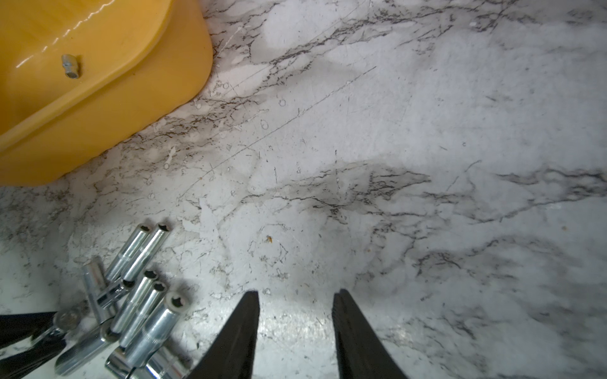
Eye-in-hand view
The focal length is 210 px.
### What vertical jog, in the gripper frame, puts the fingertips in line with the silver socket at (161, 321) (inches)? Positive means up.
-2.4

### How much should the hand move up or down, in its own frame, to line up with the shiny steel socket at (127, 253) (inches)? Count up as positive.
-1.4

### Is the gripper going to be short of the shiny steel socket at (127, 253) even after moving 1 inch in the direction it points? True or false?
true

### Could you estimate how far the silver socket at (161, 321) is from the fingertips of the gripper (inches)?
4.7

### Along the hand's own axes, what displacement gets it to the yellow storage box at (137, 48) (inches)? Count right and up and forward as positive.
(-3.7, 3.9, 3.1)

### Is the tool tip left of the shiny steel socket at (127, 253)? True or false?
false

